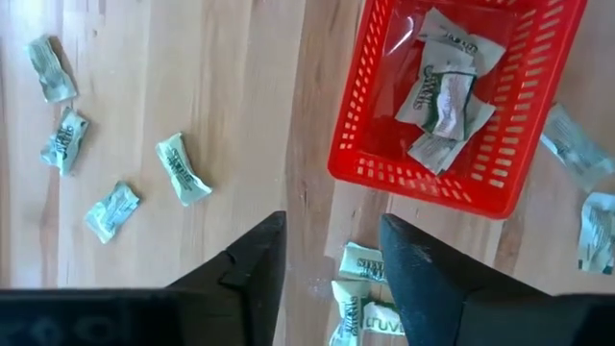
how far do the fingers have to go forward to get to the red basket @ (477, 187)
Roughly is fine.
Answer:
10 centimeters in the pointing direction.
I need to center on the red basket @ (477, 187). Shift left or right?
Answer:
Going by the photo, right.
